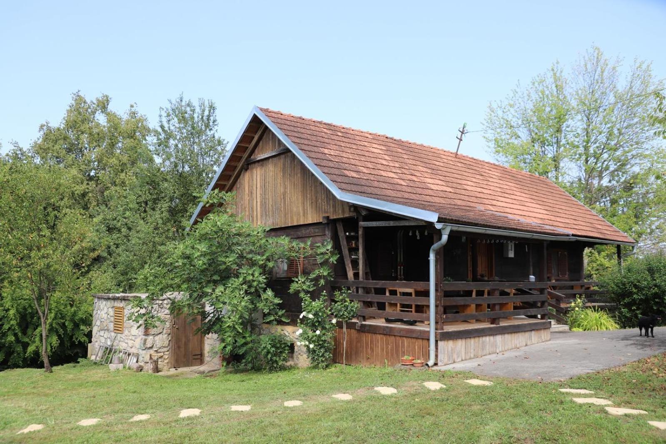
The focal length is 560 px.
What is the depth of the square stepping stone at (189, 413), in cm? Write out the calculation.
Endpoints: (179, 414), (201, 411)
True span ≈ 31.4 cm
Span in pixels = √((201 − 179)² + (414 − 411)²) = 22 px
Distance from the camera = focal length × true span ÷ span in pixels = 560 × 31.4 ÷ 22 = 799.3 cm
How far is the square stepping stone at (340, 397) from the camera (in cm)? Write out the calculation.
Endpoints: (332, 396), (352, 396)
True span ≈ 30.3 cm
Span in pixels = 352 − 332 = 20 px
Distance from the camera = focal length × true span ÷ span in pixels = 560 × 30.3 ÷ 20 = 848.4 cm
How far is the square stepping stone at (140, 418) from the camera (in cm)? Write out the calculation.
Endpoints: (130, 419), (150, 417)
True span ≈ 28.4 cm
Span in pixels = √((150 − 130)² + (419 − 417)²) = 20 px
Distance from the camera = focal length × true span ÷ span in pixels = 560 × 28.4 ÷ 20 = 795.2 cm
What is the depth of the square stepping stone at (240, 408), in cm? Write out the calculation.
Endpoints: (230, 408), (251, 408)
True span ≈ 30.0 cm
Span in pixels = 251 − 230 = 21 px
Distance from the camera = focal length × true span ÷ span in pixels = 560 × 30.0 ÷ 21 = 800.0 cm
